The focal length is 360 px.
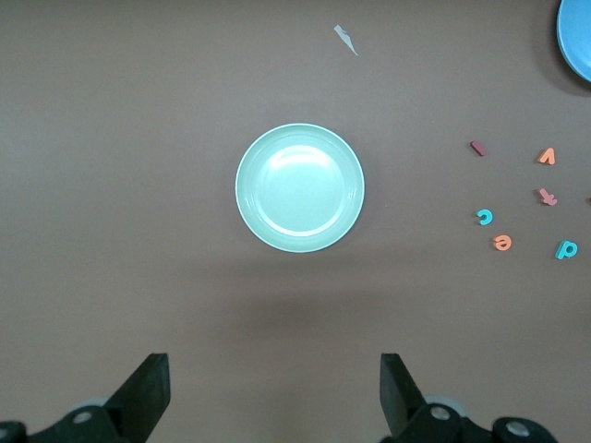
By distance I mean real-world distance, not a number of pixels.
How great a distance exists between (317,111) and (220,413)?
0.537 m

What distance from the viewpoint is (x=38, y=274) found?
599 millimetres

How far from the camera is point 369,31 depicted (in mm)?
538

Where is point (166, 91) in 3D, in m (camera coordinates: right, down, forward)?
(-0.206, -0.209, 0.557)

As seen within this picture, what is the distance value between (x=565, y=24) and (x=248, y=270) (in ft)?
1.974

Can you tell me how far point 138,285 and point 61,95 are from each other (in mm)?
327

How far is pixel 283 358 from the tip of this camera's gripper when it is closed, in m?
0.470

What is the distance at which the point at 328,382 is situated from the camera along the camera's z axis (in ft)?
1.993

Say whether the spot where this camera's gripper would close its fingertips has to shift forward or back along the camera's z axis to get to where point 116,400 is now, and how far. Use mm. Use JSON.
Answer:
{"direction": "back", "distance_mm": 50}

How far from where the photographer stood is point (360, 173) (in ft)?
1.774

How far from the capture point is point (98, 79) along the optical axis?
1.828 ft

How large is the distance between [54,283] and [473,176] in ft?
2.336

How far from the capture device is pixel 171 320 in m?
0.602

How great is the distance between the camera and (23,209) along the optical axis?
586mm

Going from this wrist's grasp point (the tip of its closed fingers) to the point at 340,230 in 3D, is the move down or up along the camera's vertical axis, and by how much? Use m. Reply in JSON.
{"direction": "up", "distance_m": 0.055}

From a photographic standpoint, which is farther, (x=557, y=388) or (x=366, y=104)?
(x=557, y=388)

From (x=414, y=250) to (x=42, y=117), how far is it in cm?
63.4

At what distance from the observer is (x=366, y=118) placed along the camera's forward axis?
0.555 metres

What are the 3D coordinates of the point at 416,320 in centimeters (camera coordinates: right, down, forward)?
(19.5, 15.8, 59.1)

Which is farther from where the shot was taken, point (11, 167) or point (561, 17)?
point (11, 167)

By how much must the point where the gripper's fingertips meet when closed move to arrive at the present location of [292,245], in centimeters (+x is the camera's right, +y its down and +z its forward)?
(0.1, -3.2, 39.9)

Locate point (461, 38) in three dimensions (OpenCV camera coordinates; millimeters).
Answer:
(246, -283, 536)

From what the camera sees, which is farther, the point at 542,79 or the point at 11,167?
the point at 11,167

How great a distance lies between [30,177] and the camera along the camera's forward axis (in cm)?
57.9

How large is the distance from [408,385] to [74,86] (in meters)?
0.648
